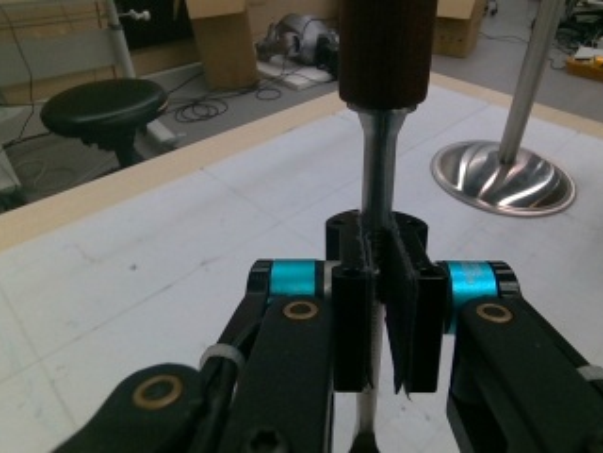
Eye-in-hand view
Tell me the distance from the viewpoint to point x=57, y=151. Round it. 184 cm
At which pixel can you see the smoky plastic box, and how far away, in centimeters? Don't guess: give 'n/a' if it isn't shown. n/a
Give the depth of point x=481, y=333 relative to the camera. Round it. 6 cm
Locate the handle and estimate the distance from the camera (centimeters). Don't guess: give 'n/a' if it isn't shown. x=385, y=51, 8 cm
